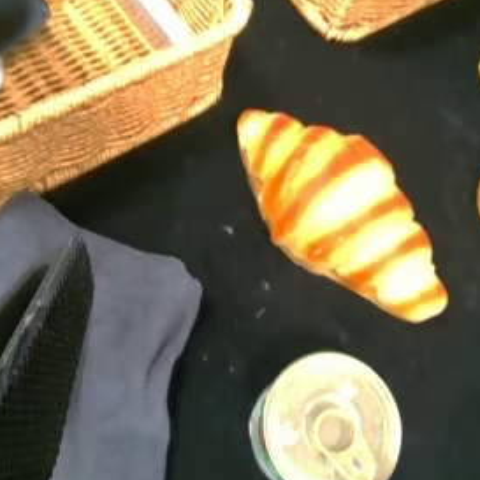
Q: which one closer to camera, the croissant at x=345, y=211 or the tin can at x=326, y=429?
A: The tin can is closer.
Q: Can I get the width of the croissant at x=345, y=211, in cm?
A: roughly 7.5 centimeters
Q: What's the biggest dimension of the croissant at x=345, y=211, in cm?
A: Approximately 12.5 centimeters.
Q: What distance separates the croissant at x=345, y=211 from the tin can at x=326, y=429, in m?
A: 0.111 meters or so.
